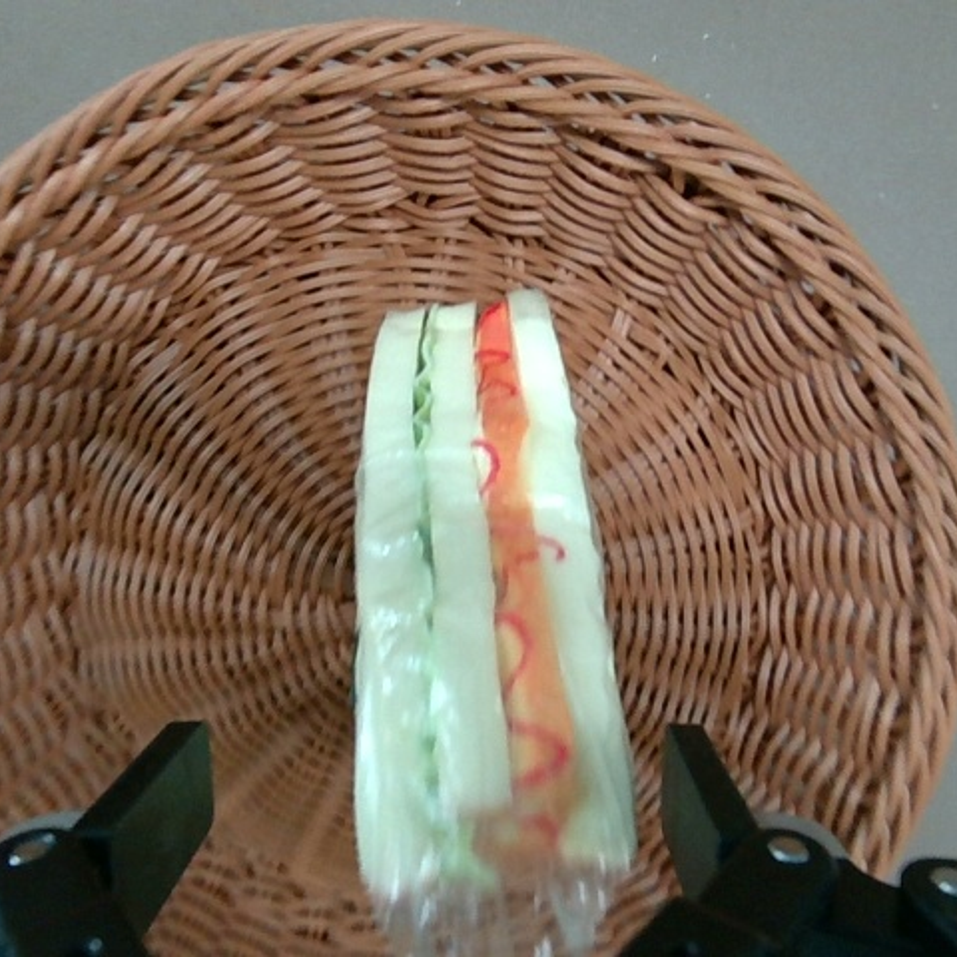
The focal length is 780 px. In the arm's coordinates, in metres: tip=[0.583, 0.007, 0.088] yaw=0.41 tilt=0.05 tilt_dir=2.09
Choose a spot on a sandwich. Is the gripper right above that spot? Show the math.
Sandwich: pixel (485, 579)
Where the gripper would land: (442, 736)
Offset right in the picture ≈ 0.010 m
Offset up in the picture ≈ 0.035 m
Picture right, in the arm's axes = (cos(yaw), sin(yaw)) = (cos(0.41), sin(0.41)) = (0.917, 0.399)
Picture up, in the arm's axes = (-sin(yaw), cos(yaw)) = (-0.399, 0.917)
Move = offset right × picture right + offset up × picture up = 0.010 × (0.917, 0.399) + 0.035 × (-0.399, 0.917) = (-0.005, 0.036) m
Goal = tip + move = (0.583, 0.007) + (-0.005, 0.036) = (0.578, 0.043) m
Length of the move = √((-0.005)² + 0.036²) = 0.036 m
Lined up (within 0.02 m)? 0.036 ≥ 0.02, so no
